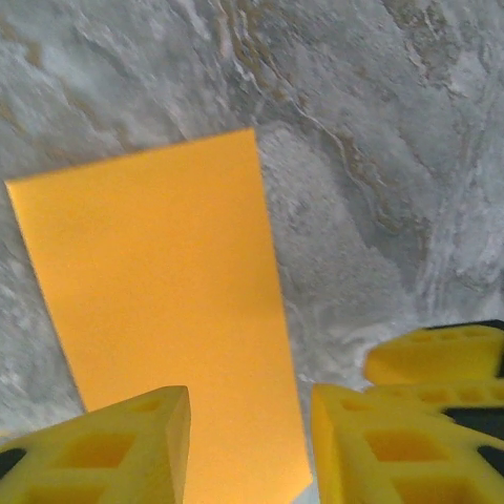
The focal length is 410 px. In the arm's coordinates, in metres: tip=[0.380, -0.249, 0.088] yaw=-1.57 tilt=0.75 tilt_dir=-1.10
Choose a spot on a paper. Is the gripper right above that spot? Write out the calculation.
Paper: at (149, 244)
Spot straight below the gripper: (120, 330)
Gap right in the image ~ 0.012 m
Gap up in the image ~ 0.031 m
Image right, in the arm's axes = (cos(yaw), sin(yaw)) = (cos(-1.57), sin(-1.57)) = (0.001, -1.000)
Image up, in the arm's axes = (-sin(yaw), cos(yaw)) = (1.000, 0.001)
Move = gap right * image right + gap up * image up = 0.012 * (0.001, -1.000) + 0.031 * (1.000, 0.001) = (0.031, -0.012) m
Goal = tip + move = (0.380, -0.249) + (0.031, -0.012) = (0.411, -0.261) m
Length of the move = sqrt(0.031**2 + (-0.012)**2) = 0.033 m
Lined up (within 0.02 m)? 0.033 >= 0.02, so no
